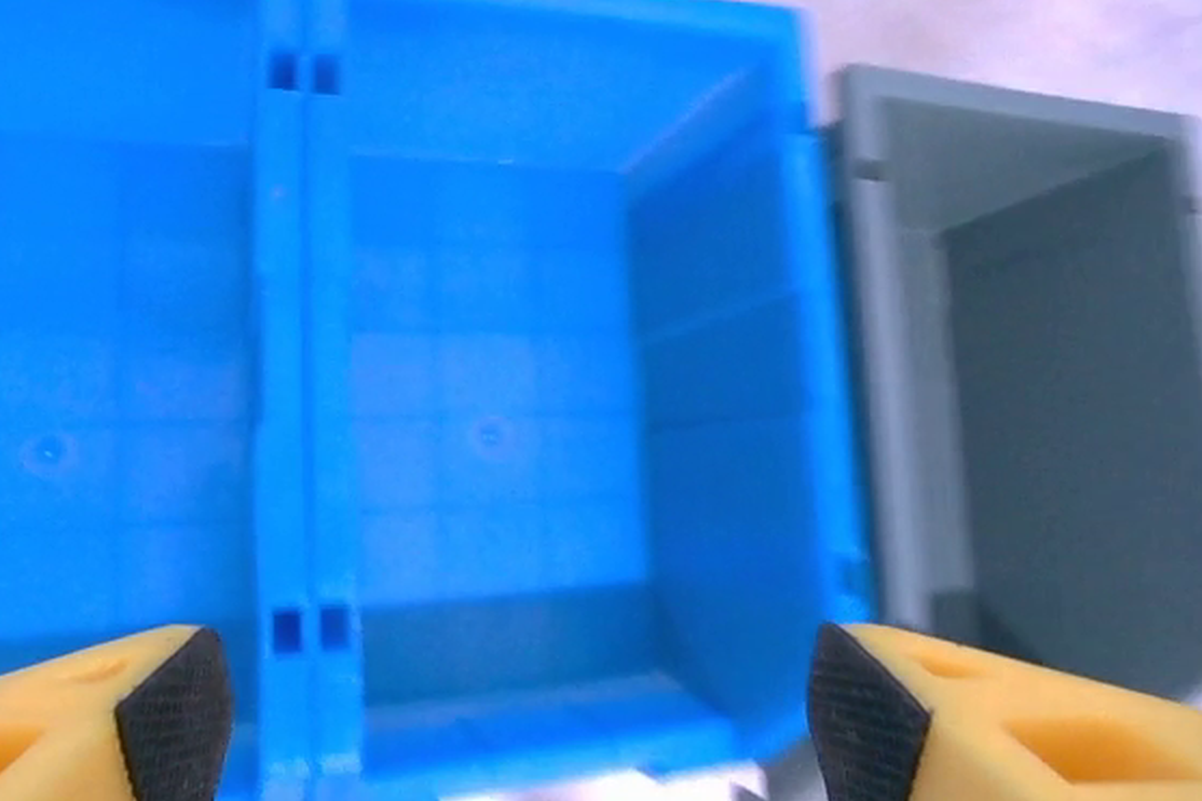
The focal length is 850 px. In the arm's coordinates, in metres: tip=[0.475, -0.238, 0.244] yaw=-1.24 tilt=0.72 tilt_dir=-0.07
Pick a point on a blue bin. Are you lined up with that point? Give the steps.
Blue bin: at (210, 273)
Spot straight below the gripper: (360, 592)
Error right in the image: about -0.040 m
Error up in the image: about 0.103 m
Image right, in the arm's axes = (cos(yaw), sin(yaw)) = (cos(-1.24), sin(-1.24)) = (0.325, -0.946)
Image up, in the arm's axes = (-sin(yaw), cos(yaw)) = (0.946, 0.325)
Move = error right * image right + error up * image up = -0.040 * (0.325, -0.946) + 0.103 * (0.946, 0.325) = (0.084, 0.071) m
Goal = tip + move = (0.475, -0.238) + (0.084, 0.071) = (0.559, -0.167) m
Distance to move = sqrt(0.084^2 + 0.071^2) = 0.110 m
Lined up (within 0.02 m)? 0.110 >= 0.02, so no
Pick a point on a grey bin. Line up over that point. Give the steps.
Grey bin: at (1021, 240)
Spot straight below the gripper: (360, 592)
Error right in the image: about 0.289 m
Error up in the image: about 0.134 m
Image right, in the arm's axes = (cos(yaw), sin(yaw)) = (cos(-1.24), sin(-1.24)) = (0.325, -0.946)
Image up, in the arm's axes = (-sin(yaw), cos(yaw)) = (0.946, 0.325)
Move = error right * image right + error up * image up = 0.289 * (0.325, -0.946) + 0.134 * (0.946, 0.325) = (0.221, -0.230) m
Goal = tip + move = (0.475, -0.238) + (0.221, -0.230) = (0.696, -0.468) m
Distance to move = sqrt(0.221^2 + (-0.230)^2) = 0.319 m
Lined up to begin with (within 0.02 m)? 0.319 >= 0.02, so no
